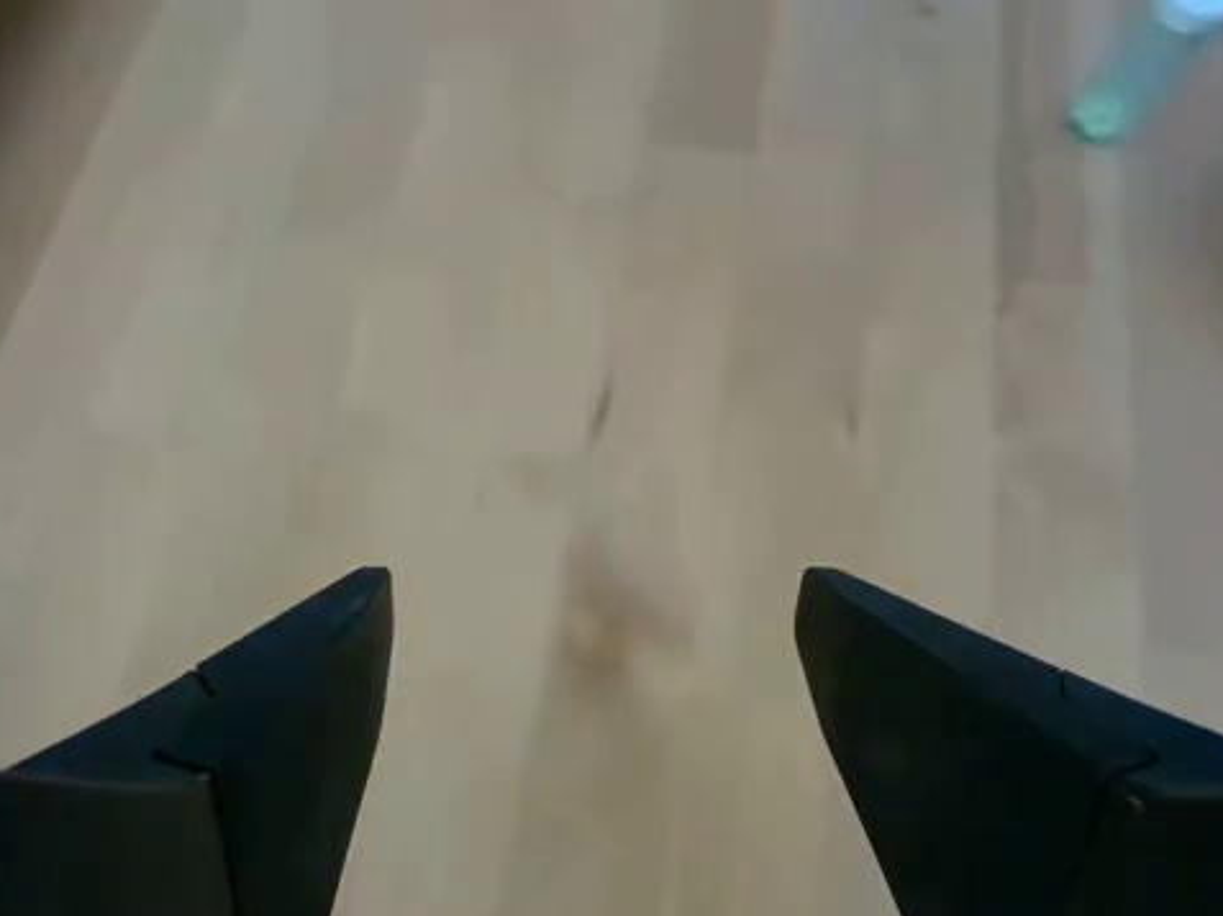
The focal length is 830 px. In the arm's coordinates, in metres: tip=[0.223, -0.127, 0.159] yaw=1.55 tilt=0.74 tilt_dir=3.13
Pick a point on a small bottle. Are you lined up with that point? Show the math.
Small bottle: pixel (1157, 47)
Spot straight below the gripper: (556, 732)
Offset right in the image ≈ 0.213 m
Offset up in the image ≈ 0.224 m
Image right, in the arm's axes = (cos(yaw), sin(yaw)) = (cos(1.55), sin(1.55)) = (0.021, 1.000)
Image up, in the arm's axes = (-sin(yaw), cos(yaw)) = (-1.000, 0.021)
Move = offset right × image right + offset up × image up = 0.213 × (0.021, 1.000) + 0.224 × (-1.000, 0.021) = (-0.220, 0.218) m
Goal = tip + move = (0.223, -0.127) + (-0.220, 0.218) = (0.003, 0.091) m
Distance to move = √((-0.220)² + 0.218²) = 0.310 m
Lined up (within 0.02 m)? 0.310 ≥ 0.02, so no
